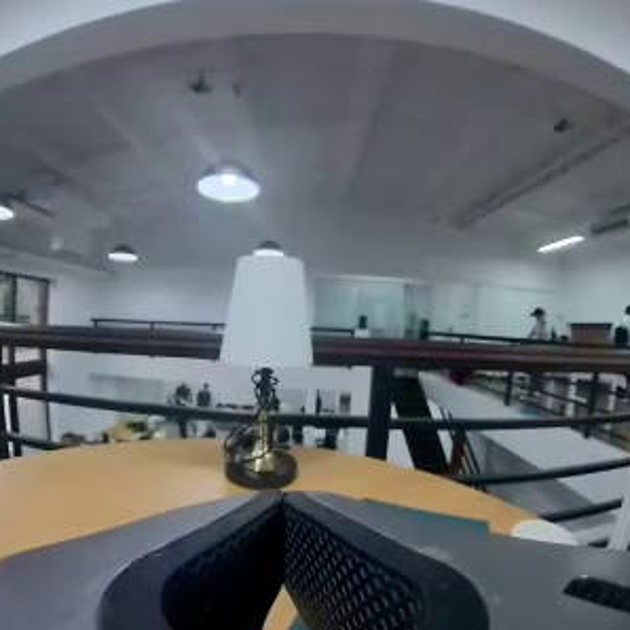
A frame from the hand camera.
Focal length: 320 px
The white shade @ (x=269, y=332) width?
4.7 inches

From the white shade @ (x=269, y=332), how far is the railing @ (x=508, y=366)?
29.1 inches

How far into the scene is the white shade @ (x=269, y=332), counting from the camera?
18.3 inches

